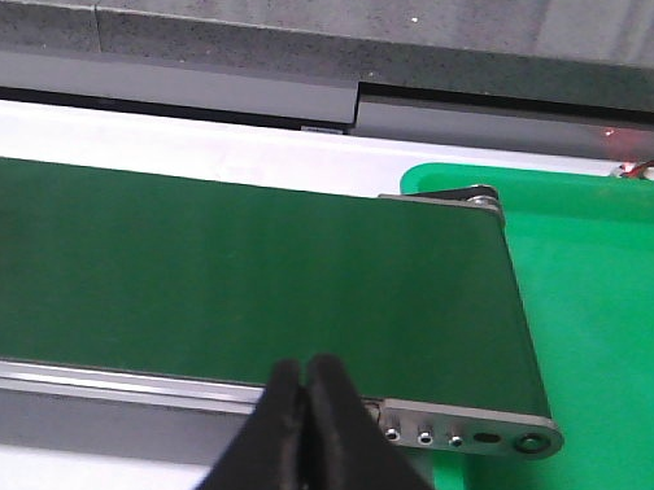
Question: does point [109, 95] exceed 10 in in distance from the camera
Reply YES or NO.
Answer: YES.

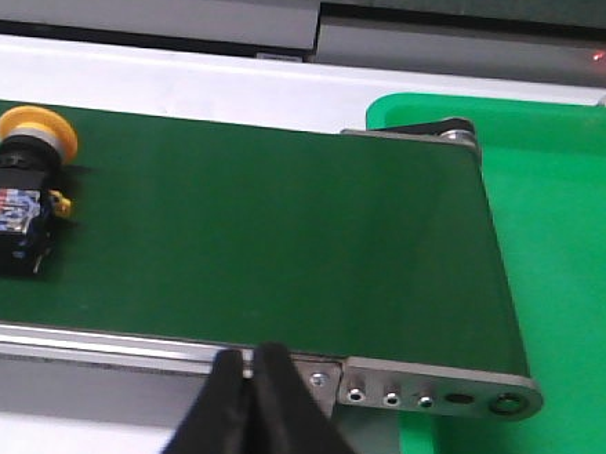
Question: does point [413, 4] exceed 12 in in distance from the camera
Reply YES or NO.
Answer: YES.

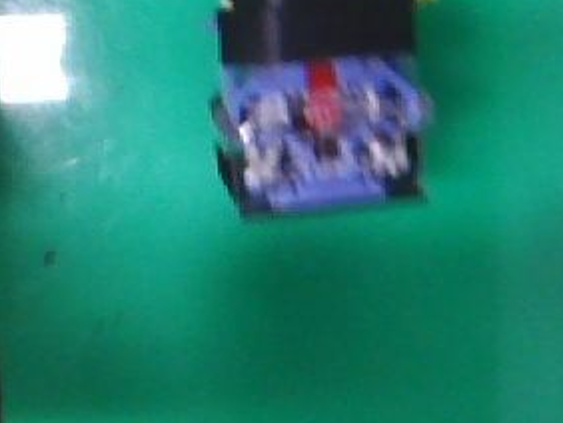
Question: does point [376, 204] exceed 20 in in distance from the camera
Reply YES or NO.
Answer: NO.

